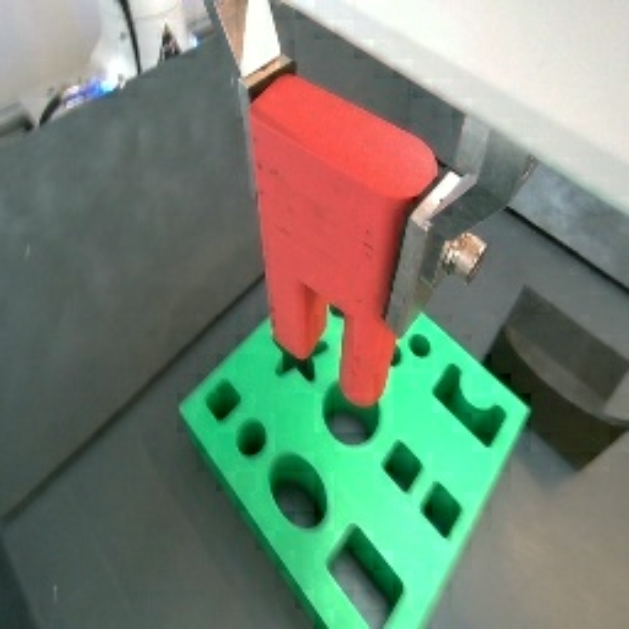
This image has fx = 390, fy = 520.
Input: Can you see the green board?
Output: yes
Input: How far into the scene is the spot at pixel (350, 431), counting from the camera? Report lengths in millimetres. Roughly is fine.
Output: 389 mm
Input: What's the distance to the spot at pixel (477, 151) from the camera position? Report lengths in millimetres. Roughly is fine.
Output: 99 mm
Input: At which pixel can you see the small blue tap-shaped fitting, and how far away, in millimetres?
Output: not in this picture
